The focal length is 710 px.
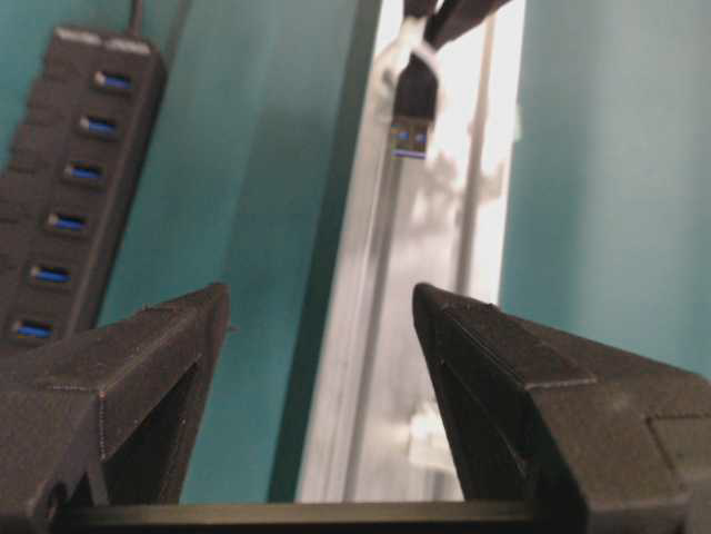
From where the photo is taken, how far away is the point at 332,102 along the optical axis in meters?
0.307

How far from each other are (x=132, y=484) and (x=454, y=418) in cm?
6.1

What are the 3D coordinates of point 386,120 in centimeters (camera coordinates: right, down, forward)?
(1.8, -5.6, 27.8)

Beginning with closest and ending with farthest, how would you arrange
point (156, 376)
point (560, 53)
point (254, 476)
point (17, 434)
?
point (17, 434)
point (156, 376)
point (254, 476)
point (560, 53)

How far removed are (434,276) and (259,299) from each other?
69 millimetres

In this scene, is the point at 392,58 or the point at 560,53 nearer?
the point at 392,58

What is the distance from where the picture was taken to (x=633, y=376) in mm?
98

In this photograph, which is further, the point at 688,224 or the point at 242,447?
the point at 688,224

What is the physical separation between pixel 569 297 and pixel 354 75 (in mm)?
132

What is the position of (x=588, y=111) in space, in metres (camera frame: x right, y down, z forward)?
(0.110, -0.067, 0.314)

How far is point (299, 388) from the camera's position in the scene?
267 millimetres

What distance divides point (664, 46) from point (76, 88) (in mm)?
263

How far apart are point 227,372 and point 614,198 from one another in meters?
0.177

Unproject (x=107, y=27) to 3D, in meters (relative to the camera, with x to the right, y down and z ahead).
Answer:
(-0.104, -0.104, 0.312)

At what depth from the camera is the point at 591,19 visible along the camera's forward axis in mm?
330

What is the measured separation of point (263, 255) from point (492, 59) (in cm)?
12.6

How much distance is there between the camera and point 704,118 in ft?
1.040

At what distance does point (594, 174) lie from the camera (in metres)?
0.305

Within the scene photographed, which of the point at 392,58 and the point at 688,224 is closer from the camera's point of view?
the point at 392,58

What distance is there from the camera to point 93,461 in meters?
0.088

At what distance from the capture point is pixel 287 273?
0.281m

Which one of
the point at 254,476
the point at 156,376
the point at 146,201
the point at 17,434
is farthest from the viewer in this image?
the point at 146,201

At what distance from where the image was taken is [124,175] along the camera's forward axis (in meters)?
0.277
